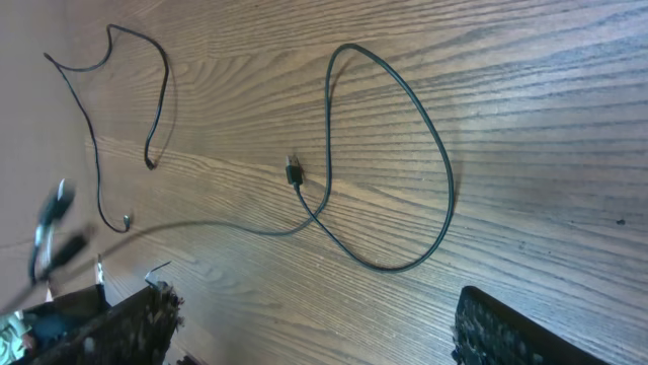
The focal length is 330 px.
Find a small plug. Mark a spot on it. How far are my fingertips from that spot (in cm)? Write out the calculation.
Where the fingertips would meet: at (320, 301), depth ~ 9.5 cm
Small plug: at (294, 170), depth ~ 33.0 cm
Forward = object depth - fingertip depth = 33.0 - 9.5 = 23.5 cm
Right of the fingertips ~ -2.7 cm
Down from the fingertips ~ -4.5 cm
Distance = sqrt(forward**2 + right**2 + down**2) = sqrt(23.5**2 + (-2.7)**2 + (-4.5)**2) = 24.1 cm
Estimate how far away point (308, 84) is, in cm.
31.3
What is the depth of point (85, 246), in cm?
79.8
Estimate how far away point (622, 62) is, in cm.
17.6
